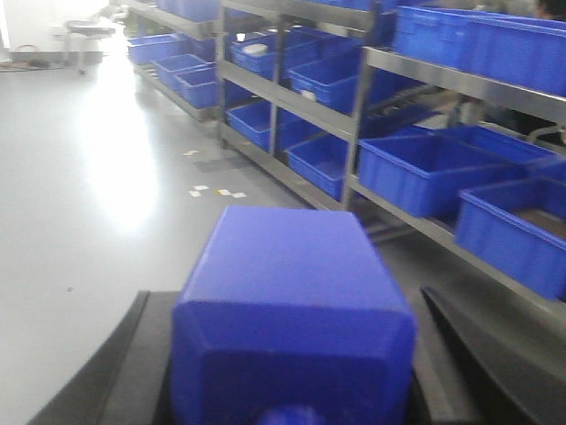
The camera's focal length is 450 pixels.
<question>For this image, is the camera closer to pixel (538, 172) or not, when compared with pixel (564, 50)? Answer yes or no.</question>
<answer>no</answer>
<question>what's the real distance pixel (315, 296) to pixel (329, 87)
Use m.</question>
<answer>1.910m</answer>
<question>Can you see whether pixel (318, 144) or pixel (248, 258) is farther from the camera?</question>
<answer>pixel (318, 144)</answer>
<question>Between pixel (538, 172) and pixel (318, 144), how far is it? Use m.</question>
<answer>1.051m</answer>
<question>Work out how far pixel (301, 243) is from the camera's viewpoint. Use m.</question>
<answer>0.102m</answer>
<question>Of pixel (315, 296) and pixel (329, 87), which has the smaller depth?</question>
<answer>pixel (315, 296)</answer>
